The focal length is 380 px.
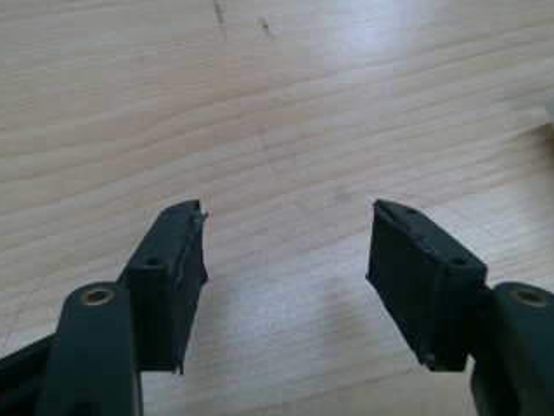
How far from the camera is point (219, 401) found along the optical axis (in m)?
0.11

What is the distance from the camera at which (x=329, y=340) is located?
0.12 metres

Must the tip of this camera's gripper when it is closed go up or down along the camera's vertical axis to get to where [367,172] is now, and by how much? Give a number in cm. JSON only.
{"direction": "up", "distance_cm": 2.1}

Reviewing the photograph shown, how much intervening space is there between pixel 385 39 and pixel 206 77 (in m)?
0.09

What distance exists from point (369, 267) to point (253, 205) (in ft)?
0.16

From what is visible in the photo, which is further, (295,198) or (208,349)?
(295,198)

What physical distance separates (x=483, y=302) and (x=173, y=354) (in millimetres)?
59

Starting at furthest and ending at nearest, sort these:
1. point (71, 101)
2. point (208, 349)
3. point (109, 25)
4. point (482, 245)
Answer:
point (109, 25) → point (71, 101) → point (482, 245) → point (208, 349)

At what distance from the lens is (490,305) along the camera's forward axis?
6.9 cm

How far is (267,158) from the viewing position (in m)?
0.15

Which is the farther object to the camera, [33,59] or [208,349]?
[33,59]

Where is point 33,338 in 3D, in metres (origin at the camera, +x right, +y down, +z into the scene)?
(-0.078, 0.042, 0.114)

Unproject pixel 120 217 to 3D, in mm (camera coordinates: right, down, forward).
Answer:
(-58, 4, 136)

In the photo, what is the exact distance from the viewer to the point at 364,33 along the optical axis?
7.49 inches

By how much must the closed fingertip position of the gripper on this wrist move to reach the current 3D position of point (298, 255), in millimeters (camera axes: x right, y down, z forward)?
(7, 9, 19)

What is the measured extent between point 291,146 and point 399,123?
48mm

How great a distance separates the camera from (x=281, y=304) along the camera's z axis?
0.407 ft

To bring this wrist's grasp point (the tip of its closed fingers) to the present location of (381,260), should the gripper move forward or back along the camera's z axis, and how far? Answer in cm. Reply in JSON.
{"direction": "back", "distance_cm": 1.9}

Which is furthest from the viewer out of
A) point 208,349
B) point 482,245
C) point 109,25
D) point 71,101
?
point 109,25

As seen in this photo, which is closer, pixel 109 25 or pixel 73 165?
pixel 73 165

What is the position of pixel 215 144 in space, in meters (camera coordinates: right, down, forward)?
(-0.025, -0.026, 0.153)

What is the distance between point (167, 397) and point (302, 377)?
0.133ft

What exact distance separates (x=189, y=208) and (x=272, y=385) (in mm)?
60

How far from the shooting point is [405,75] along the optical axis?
17.7cm

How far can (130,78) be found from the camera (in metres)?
0.17

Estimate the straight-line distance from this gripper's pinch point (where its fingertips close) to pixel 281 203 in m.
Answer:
0.03

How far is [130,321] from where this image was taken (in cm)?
5.9
